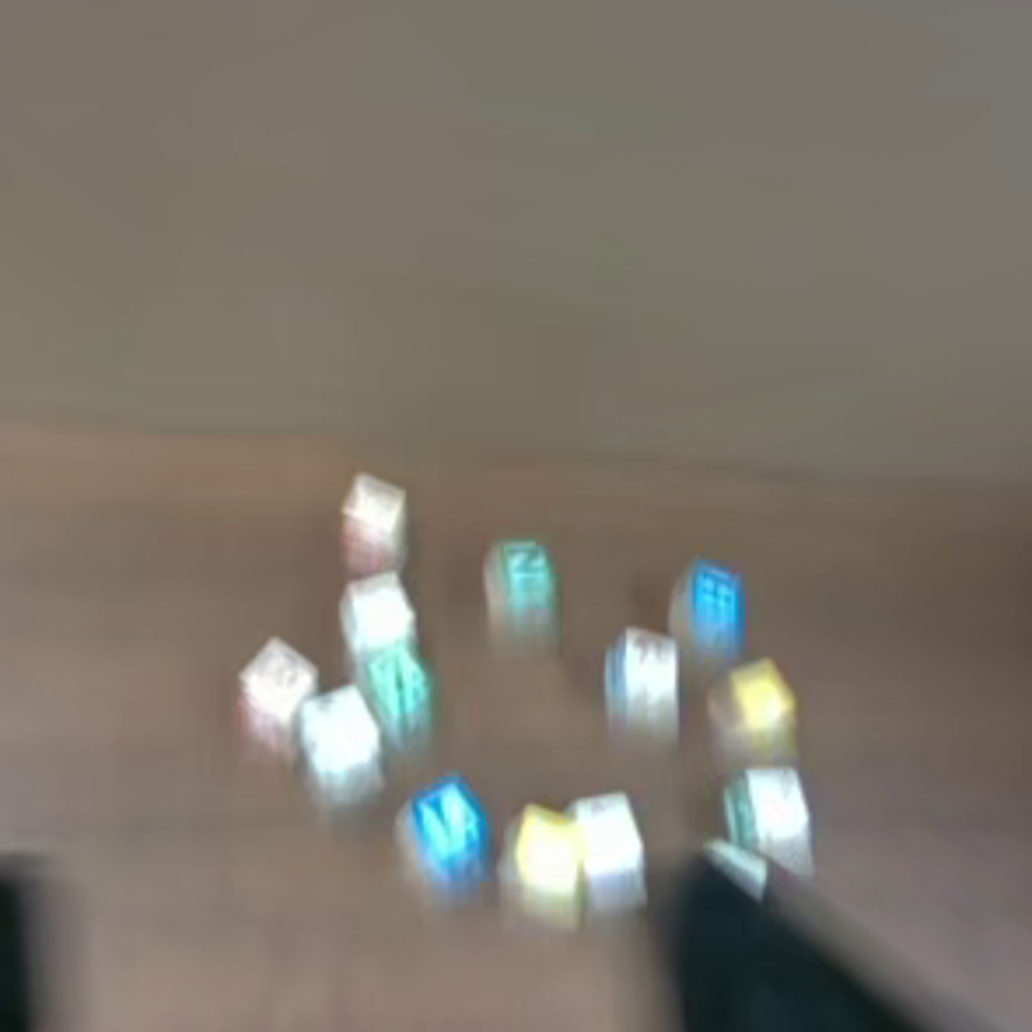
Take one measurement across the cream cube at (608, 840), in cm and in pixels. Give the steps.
Actual size ~ 6.1 cm
Opposite edges: (600, 795), (621, 909)
Size in the image = sqrt((621 - 600)**2 + (909 - 795)**2) = 116 px
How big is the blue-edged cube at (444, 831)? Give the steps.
Actual size ~ 5.6 cm
Opposite edges: (429, 787), (465, 893)
Size in the image = sqrt((465 - 429)**2 + (893 - 787)**2) = 112 px
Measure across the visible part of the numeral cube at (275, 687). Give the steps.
Actual size ~ 5.7 cm
Opposite edges: (256, 743), (290, 648)
Size in the image = sqrt((290 - 256)**2 + (743 - 648)**2) = 101 px
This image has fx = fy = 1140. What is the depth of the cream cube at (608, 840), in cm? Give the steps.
Distance = focal length * actual size / size in the image = 1140 * 6.1 / 116 = 59.9 cm
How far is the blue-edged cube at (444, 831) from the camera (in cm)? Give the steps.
Distance = focal length * actual size / size in the image = 1140 * 5.6 / 112 = 57.0 cm
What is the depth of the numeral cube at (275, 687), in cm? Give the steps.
Distance = focal length * actual size / size in the image = 1140 * 5.7 / 101 = 64.3 cm
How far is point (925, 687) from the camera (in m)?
0.711
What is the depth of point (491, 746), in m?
0.628
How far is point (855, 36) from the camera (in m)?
0.481
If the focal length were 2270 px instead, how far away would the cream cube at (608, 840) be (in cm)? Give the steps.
Distance = focal length * actual size / size in the image = 2270 * 6.1 / 116 = 119.4 cm
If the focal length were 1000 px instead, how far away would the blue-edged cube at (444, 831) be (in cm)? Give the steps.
Distance = focal length * actual size / size in the image = 1000 * 5.6 / 112 = 50.0 cm
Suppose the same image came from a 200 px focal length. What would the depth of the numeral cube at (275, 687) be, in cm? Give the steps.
Distance = focal length * actual size / size in the image = 200 * 5.7 / 101 = 11.3 cm
